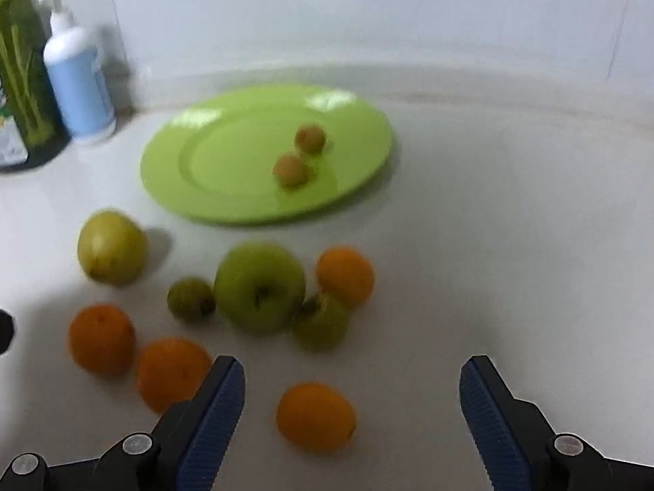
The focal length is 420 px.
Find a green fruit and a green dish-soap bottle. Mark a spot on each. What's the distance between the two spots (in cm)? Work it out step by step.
Green fruit: at (258, 277), depth ≈ 20.3 cm
Green dish-soap bottle: at (19, 110), depth ≈ 31.2 cm
Gap across the image ≈ 34.1 cm
Depth gap = 31.2 - 20.3 = 10.9 cm
Straight-line distance = √(gap across the image² + depth gap²) = √(34.1² + 10.9²) = 35.8 cm
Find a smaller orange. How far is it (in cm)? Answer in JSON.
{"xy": [172, 365], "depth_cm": 17.3}
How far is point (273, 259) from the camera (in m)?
0.21
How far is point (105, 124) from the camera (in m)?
0.38
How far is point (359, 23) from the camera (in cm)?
39.0
